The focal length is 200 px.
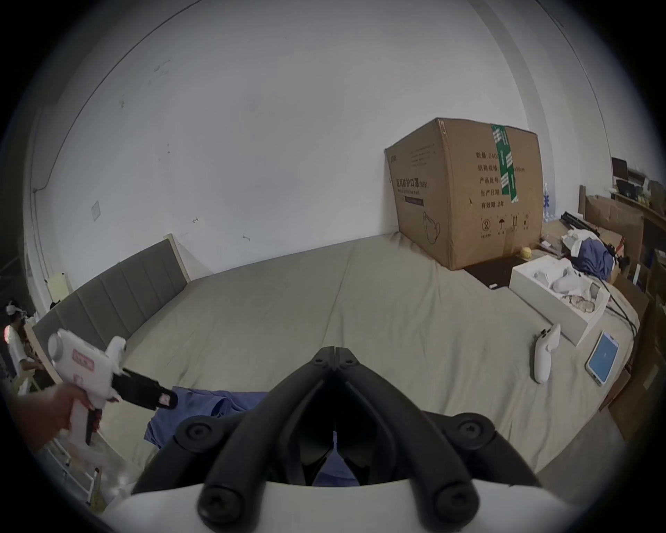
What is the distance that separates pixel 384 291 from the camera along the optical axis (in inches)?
22.37

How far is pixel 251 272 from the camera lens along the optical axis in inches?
40.58

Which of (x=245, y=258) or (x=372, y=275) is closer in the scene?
(x=372, y=275)

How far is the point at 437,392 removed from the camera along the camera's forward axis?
250 millimetres

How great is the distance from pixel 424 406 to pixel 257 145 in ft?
4.209

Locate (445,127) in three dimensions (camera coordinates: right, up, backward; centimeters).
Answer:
(32.9, 40.4, -41.8)

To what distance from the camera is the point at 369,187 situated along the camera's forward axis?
1.052 m

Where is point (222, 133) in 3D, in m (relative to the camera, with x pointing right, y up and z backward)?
(-0.660, 0.803, -0.890)

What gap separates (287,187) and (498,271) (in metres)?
1.073

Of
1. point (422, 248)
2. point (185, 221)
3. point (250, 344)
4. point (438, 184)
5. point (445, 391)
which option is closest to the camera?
point (445, 391)

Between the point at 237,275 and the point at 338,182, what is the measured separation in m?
0.771

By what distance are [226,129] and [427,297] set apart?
1.328m

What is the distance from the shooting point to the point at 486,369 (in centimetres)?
25.0

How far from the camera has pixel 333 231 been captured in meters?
1.145

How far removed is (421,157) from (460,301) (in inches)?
20.04

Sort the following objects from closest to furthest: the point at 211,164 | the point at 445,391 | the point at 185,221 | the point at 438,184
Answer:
the point at 445,391 < the point at 438,184 < the point at 211,164 < the point at 185,221

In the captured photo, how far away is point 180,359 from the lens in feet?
1.414

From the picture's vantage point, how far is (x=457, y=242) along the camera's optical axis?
21.81 inches

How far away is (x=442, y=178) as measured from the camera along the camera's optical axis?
0.510 m

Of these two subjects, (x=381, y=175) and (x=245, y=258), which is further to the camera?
(x=245, y=258)

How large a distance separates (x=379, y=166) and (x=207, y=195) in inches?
41.70

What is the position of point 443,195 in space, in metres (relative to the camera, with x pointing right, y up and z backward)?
(0.351, 0.226, -0.539)
